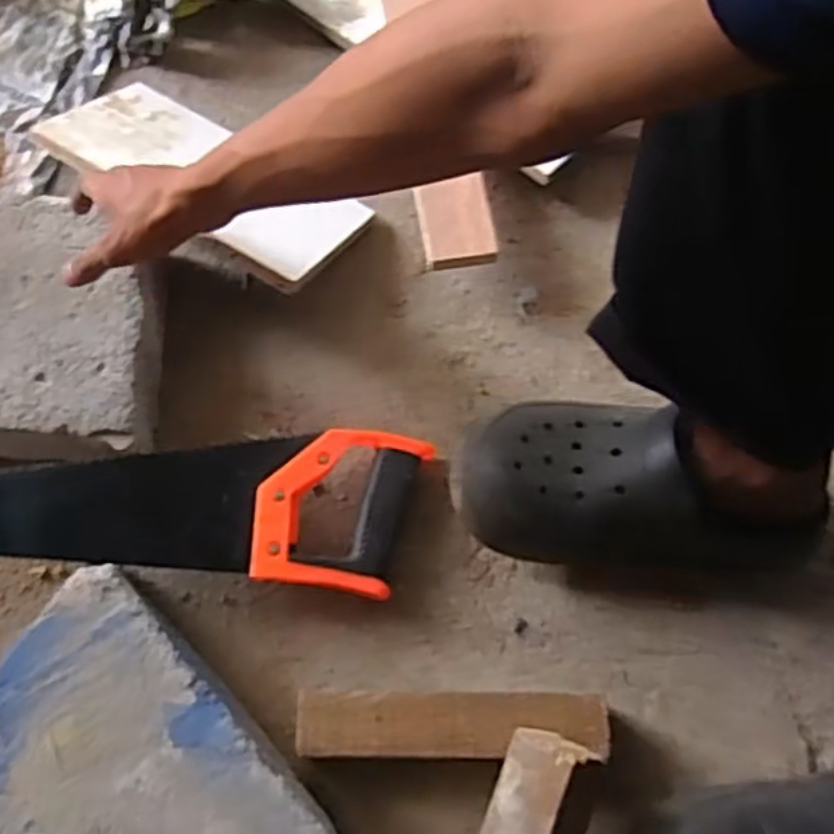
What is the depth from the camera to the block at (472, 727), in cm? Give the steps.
Edge pixels: (296, 725), (610, 725)
Physical size across the view ≈ 20.5 cm
Size in pixels = 610 - 296 = 314 px
Focal length ≈ 840 px
Depth = focal length · physical size / size in pixels = 840 · 20.5 / 314 = 54.8 cm
